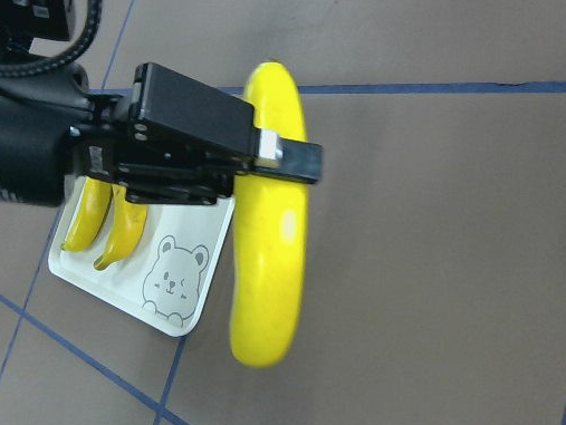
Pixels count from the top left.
camera depth of the spot at x=482, y=216: 42.3 centimetres
range to the spot at x=314, y=208: 53.7 centimetres
the spot at x=105, y=47 distance from the spot at x=509, y=418: 87.8 centimetres
direct distance the spot at x=505, y=70–the spot at x=482, y=216: 13.1 centimetres
the spot at x=403, y=389 depth: 42.7 centimetres
the spot at x=505, y=70 depth value: 44.3 centimetres
sensor-to-spot at x=105, y=47 distance: 94.5 centimetres
farthest of the spot at x=232, y=37 and the spot at x=509, y=418: the spot at x=232, y=37
